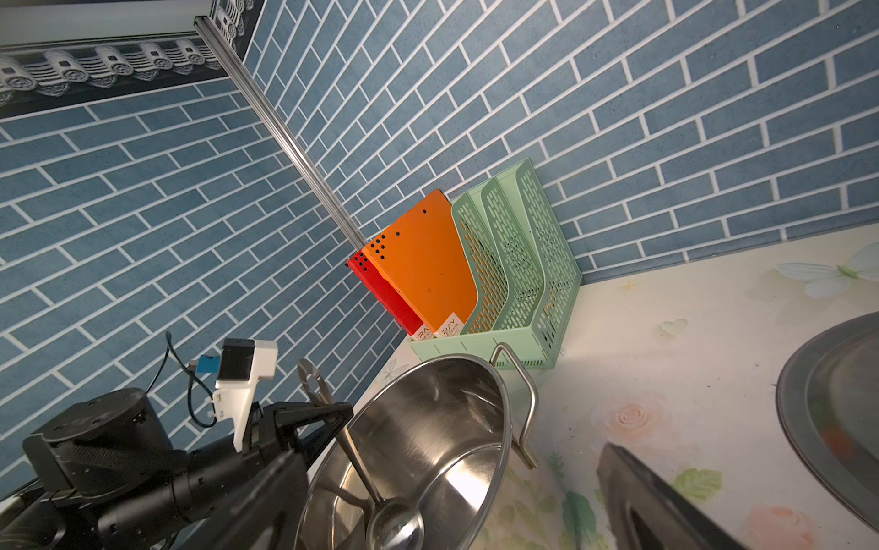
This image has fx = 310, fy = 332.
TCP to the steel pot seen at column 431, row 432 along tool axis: 26 cm
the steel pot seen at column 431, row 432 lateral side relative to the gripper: Left
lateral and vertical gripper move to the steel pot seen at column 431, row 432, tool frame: Left 2 cm / down 30 cm
